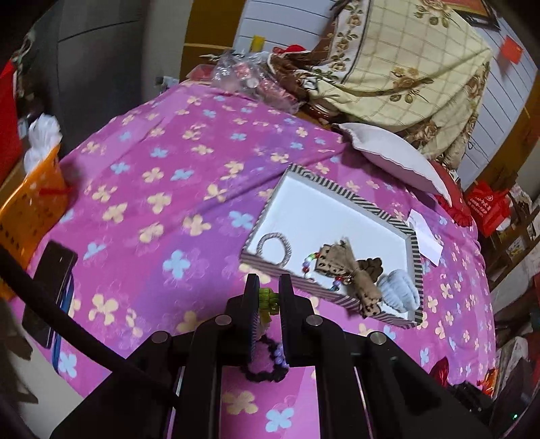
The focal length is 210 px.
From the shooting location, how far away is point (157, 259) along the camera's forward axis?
9.98 inches

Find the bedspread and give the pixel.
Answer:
[176, 188]

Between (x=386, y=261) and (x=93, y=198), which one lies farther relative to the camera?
(x=386, y=261)

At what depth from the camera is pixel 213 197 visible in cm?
32.4

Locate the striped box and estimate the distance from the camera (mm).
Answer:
(371, 206), 402 mm

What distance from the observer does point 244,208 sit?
0.35 m

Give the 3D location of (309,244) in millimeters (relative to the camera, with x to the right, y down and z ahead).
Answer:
(65, 29, 339)

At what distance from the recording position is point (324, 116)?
2.536 ft

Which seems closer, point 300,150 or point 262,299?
point 262,299

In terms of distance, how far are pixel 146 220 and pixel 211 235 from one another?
10.6 centimetres

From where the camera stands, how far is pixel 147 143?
386 mm

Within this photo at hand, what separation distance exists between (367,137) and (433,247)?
0.35m

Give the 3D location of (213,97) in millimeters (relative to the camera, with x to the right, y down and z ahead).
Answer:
(-190, -433, 581)

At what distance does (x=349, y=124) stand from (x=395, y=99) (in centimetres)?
34.8

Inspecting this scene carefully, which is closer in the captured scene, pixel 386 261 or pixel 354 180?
pixel 386 261

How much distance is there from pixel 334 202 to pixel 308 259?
0.17 m

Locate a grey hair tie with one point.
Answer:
(274, 243)

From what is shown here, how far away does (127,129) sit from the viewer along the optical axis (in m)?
0.39

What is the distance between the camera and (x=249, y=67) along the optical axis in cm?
69.2

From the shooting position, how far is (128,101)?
3.096 ft
